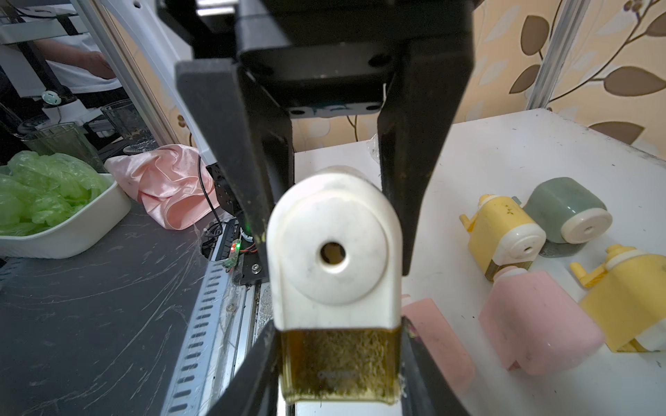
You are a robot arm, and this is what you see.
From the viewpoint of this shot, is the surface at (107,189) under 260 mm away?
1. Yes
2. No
2. No
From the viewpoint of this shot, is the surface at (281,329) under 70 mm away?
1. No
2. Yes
1. No
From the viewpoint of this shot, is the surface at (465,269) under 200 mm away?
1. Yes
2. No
2. No
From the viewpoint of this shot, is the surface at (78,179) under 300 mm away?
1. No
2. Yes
1. No
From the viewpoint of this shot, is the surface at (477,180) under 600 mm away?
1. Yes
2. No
1. Yes
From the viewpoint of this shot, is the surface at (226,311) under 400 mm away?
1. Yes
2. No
1. Yes
